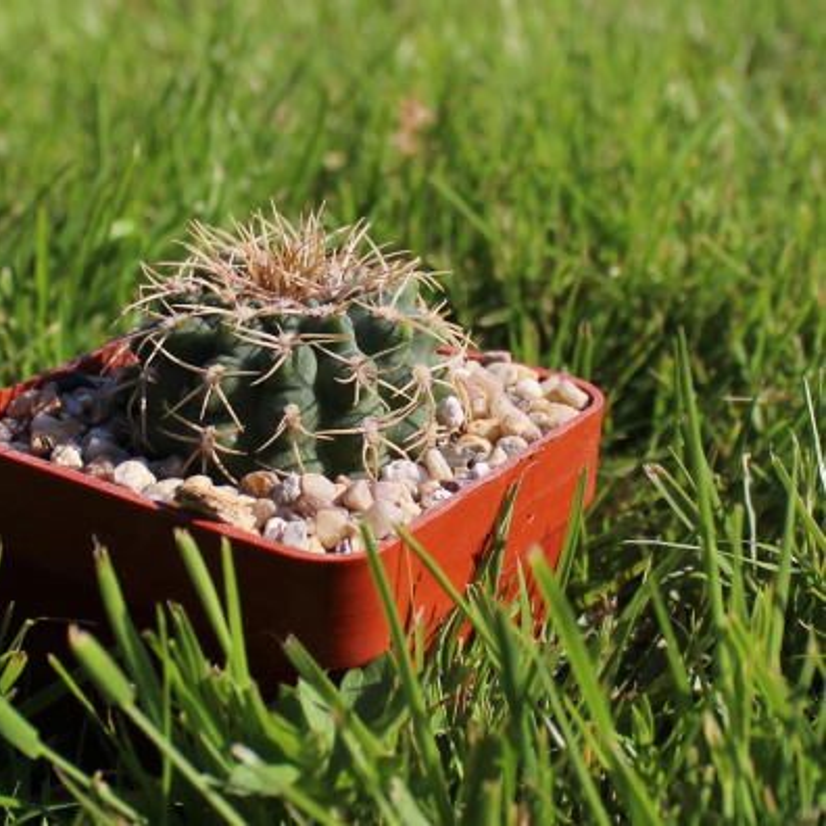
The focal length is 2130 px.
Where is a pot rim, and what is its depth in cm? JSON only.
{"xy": [224, 528], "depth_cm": 25.8}
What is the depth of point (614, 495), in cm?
33.4
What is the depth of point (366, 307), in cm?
27.5
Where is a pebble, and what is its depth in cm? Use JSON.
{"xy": [215, 501], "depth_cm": 26.1}
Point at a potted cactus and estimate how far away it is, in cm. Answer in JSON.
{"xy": [276, 443], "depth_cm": 27.7}
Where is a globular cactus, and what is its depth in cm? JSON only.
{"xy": [288, 353], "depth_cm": 27.0}
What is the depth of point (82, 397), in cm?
29.9
